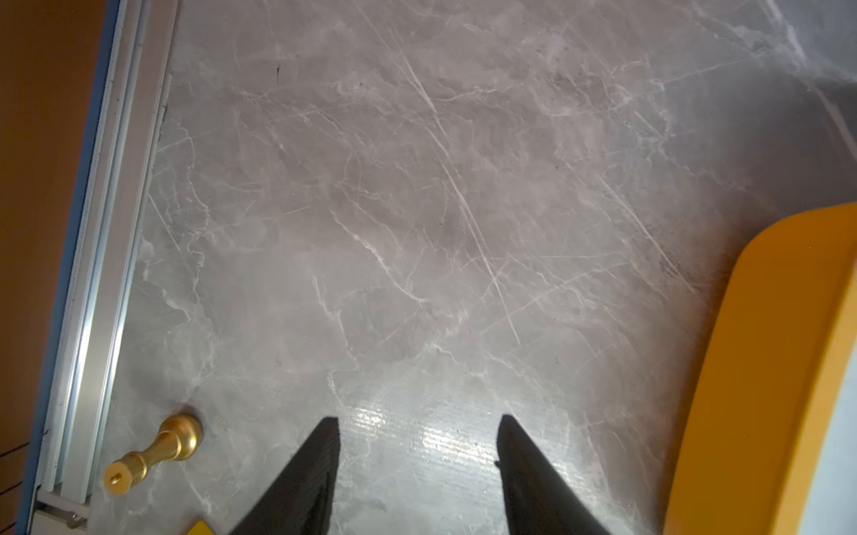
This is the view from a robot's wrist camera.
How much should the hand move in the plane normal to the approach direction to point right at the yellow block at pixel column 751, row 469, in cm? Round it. right: 15 cm, down: 5 cm
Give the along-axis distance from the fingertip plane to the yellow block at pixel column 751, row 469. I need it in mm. 17 mm
